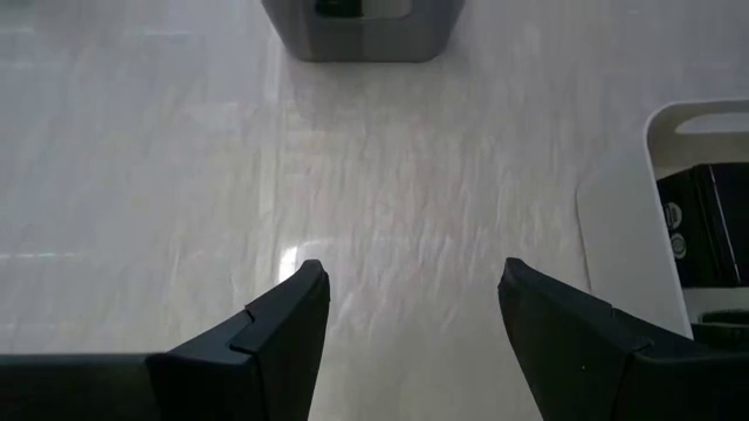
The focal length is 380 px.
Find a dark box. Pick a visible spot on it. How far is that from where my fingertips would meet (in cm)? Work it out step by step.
Where the fingertips would meet: pixel (412, 280), depth ≈ 11.0 cm
Dark box: pixel (703, 192), depth ≈ 17.4 cm
Forward = object depth - fingertip depth = 17.4 - 11.0 = 6.4 cm
Right of the fingertips ≈ 14.2 cm
Down from the fingertips ≈ -2.9 cm
Straight-line distance = sqrt(forward^2 + right^2 + down^2) = sqrt(6.4^2 + 14.2^2 + (-2.9)^2) = 15.8 cm
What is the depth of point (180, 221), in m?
0.254
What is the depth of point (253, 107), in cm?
27.5
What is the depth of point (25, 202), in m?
0.255
